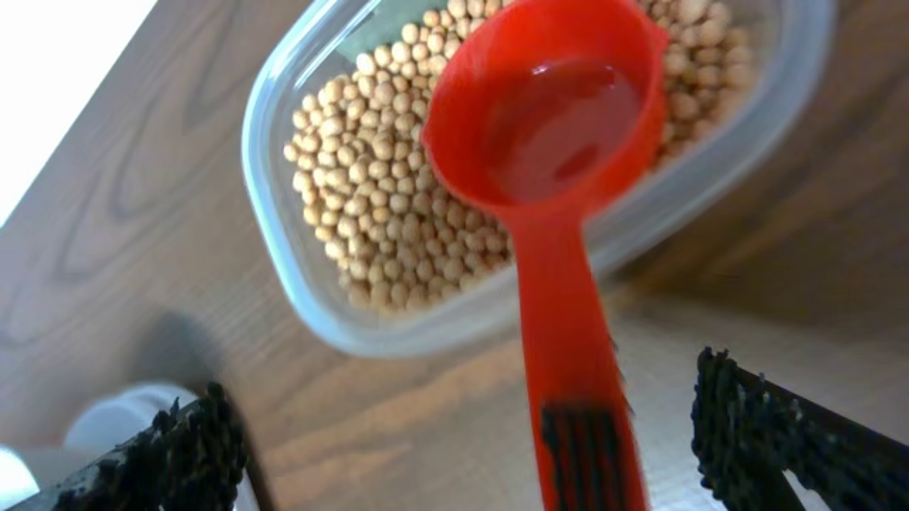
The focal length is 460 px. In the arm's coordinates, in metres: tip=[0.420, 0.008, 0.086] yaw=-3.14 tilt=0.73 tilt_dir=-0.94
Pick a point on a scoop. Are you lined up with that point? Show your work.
Scoop: pixel (557, 66)
Going straight down, the gripper lands at: (564, 374)
Gap right in the picture ≈ 0.014 m
Gap up in the picture ≈ 0.096 m
Picture right, in the arm's axes = (cos(yaw), sin(yaw)) = (cos(-3.14), sin(-3.14)) = (-1.000, -0.002)
Picture up, in the arm's axes = (-sin(yaw), cos(yaw)) = (0.002, -1.000)
Move = gap right × picture right + gap up × picture up = 0.014 × (-1.000, -0.002) + 0.096 × (0.002, -1.000) = (-0.014, -0.096) m
New position = tip + move = (0.420, 0.008) + (-0.014, -0.096) = (0.406, -0.088) m
Distance to move = √((-0.014)² + (-0.096)²) = 0.097 m
Lined up (within 0.02 m)? 0.097 ≥ 0.02, so no
